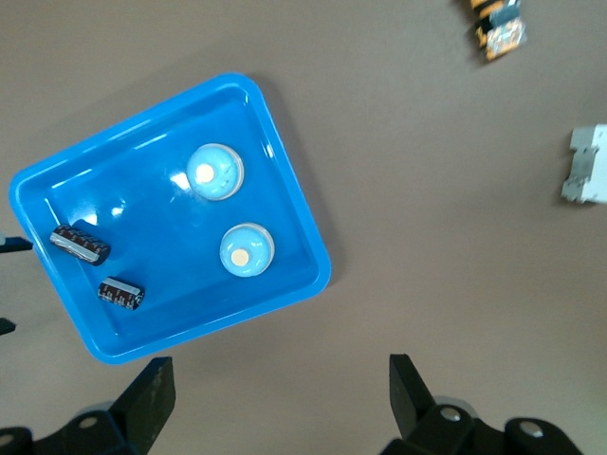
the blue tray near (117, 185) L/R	Left.
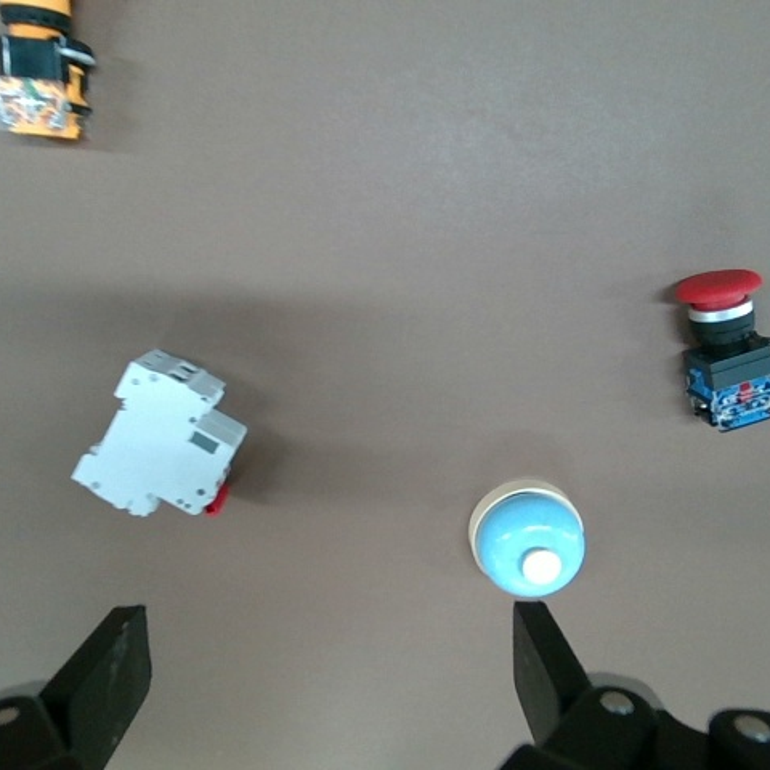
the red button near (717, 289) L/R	Right.
